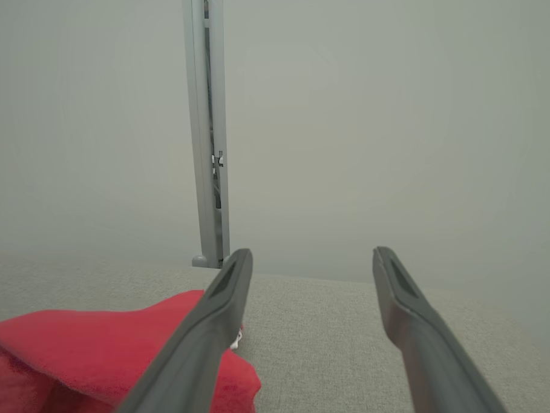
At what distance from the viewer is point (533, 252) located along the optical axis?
0.59 meters

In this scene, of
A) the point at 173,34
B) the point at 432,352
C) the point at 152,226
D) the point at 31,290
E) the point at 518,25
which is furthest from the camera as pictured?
the point at 152,226

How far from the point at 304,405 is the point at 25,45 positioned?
33.80 inches

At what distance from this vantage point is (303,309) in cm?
35.7

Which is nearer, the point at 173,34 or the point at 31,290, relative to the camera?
the point at 31,290

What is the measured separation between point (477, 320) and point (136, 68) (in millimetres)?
747

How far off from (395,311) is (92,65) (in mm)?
780

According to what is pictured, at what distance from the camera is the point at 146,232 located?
0.77 metres

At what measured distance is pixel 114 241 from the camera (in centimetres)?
79.3

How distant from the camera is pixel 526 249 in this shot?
58.9 centimetres

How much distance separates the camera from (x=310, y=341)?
297 mm

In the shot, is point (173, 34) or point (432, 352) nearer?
point (432, 352)

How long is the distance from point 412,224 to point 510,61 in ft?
1.15

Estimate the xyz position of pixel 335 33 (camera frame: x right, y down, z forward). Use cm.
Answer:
(11.2, -31.9, 56.6)

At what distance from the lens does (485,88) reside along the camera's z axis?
20.87 inches

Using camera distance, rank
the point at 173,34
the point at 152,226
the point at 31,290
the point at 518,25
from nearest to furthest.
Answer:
the point at 31,290, the point at 518,25, the point at 173,34, the point at 152,226

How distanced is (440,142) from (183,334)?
63.3 cm

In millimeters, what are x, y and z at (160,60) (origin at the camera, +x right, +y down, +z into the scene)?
(-224, -287, 638)

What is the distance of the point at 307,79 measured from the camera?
1.966 ft

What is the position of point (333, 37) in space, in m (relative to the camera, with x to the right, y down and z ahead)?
(0.108, -0.312, 0.569)

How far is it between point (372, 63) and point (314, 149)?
19.1cm

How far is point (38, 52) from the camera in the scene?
0.68 meters

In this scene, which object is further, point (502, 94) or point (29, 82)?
point (29, 82)
